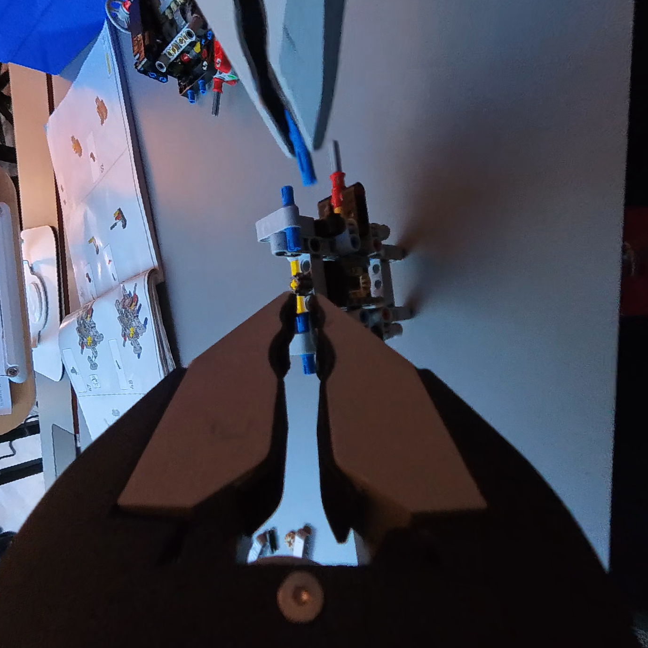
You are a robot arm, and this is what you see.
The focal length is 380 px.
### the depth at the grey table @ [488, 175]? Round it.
18 centimetres

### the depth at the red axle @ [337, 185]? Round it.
16 centimetres

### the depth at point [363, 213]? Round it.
17 centimetres

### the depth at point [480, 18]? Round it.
18 centimetres

